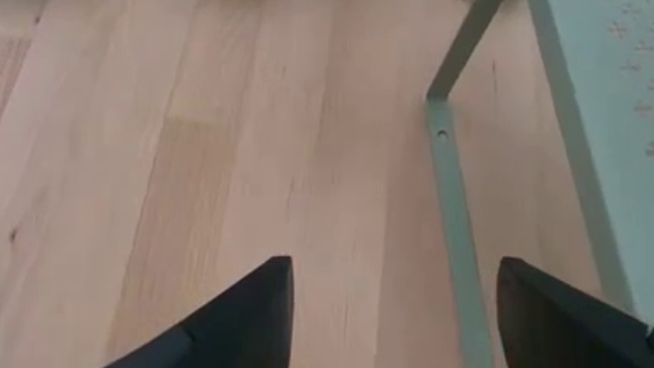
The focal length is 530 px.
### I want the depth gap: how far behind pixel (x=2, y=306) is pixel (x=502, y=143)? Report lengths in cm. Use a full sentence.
Along the optical axis, pixel (x=502, y=143) lies beyond pixel (x=2, y=306) by 6 cm.

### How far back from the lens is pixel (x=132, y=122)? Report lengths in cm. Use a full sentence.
From the viewpoint of this photo, pixel (x=132, y=122) is 33 cm away.

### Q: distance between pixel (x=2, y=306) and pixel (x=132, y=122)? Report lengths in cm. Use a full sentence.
A string stretched from pixel (x=2, y=306) to pixel (x=132, y=122) would measure 12 cm.

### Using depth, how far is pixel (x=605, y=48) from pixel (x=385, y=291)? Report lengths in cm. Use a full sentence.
Going straight from pixel (x=605, y=48) to pixel (x=385, y=291) covers 17 cm.

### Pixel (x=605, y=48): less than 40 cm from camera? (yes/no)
Yes

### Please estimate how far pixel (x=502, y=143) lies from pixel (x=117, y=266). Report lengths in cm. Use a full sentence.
A straight line from pixel (x=502, y=143) to pixel (x=117, y=266) would be 24 cm long.

